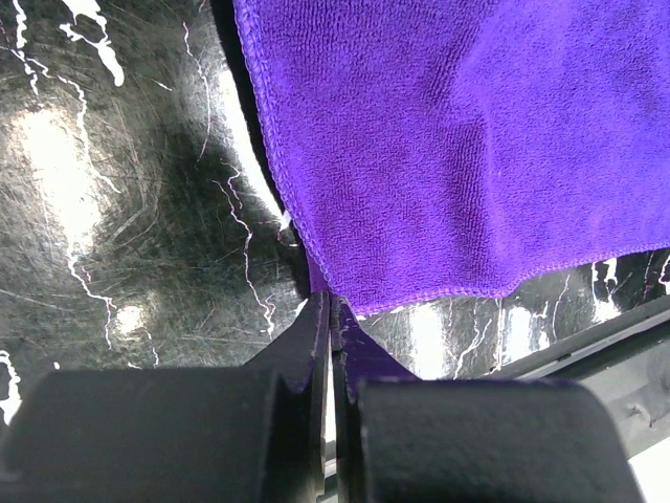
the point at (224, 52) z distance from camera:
0.123 metres
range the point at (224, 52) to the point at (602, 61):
0.155 metres
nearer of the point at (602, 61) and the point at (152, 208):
the point at (152, 208)
